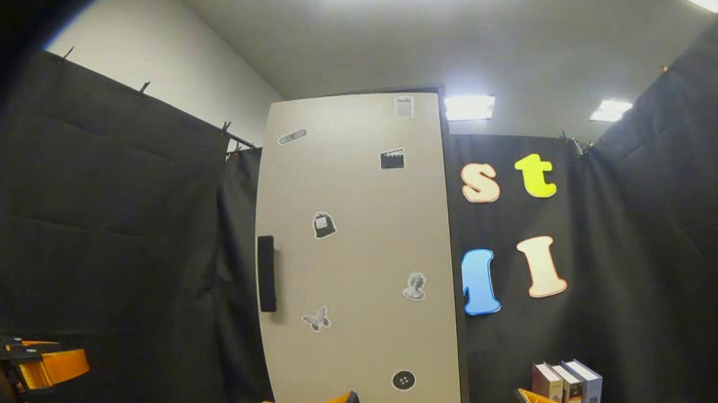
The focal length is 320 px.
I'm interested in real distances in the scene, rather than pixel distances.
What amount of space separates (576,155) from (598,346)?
60.3 cm

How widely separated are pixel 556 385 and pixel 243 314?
0.591 m

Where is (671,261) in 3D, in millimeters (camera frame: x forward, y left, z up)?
(298, -488, -81)

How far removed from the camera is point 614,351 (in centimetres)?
36.5

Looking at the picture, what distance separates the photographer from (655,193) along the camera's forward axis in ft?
1.184

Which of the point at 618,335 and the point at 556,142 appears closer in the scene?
the point at 618,335

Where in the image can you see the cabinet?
(363, 270)

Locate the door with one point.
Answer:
(368, 308)

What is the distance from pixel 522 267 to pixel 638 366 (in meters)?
0.356

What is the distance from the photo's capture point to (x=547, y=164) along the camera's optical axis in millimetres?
738

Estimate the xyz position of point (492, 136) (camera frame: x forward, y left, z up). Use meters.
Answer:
(0.843, -0.377, 0.230)

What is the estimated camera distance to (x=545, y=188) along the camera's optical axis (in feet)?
2.290

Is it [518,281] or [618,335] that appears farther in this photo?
[518,281]

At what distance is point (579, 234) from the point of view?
0.594m

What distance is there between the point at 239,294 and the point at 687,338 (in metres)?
0.833

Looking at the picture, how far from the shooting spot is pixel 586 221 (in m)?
0.584

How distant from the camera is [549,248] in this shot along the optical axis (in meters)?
0.601

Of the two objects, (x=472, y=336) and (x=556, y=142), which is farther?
(x=556, y=142)

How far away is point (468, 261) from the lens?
25.46 inches
